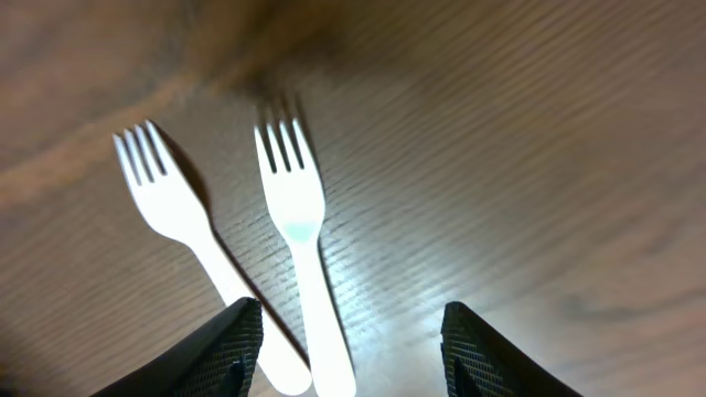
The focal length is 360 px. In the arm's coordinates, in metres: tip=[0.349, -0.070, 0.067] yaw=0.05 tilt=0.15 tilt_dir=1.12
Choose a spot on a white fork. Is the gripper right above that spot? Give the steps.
White fork: at (170, 207)
Spot straight below the gripper: (338, 221)
Gap right in the picture ~ -0.077 m
Gap up in the picture ~ 0.008 m
Picture right, in the arm's axes = (cos(yaw), sin(yaw)) = (cos(0.05), sin(0.05)) = (0.999, 0.050)
Picture up, in the arm's axes = (-sin(yaw), cos(yaw)) = (-0.050, 0.999)
Move = gap right * picture right + gap up * picture up = -0.077 * (0.999, 0.050) + 0.008 * (-0.050, 0.999) = (-0.077, 0.004) m
Goal = tip + move = (0.349, -0.070) + (-0.077, 0.004) = (0.272, -0.066) m
Distance to move = sqrt((-0.077)**2 + 0.004**2) = 0.077 m
Lined up (within 0.02 m)? 0.077 >= 0.02, so no
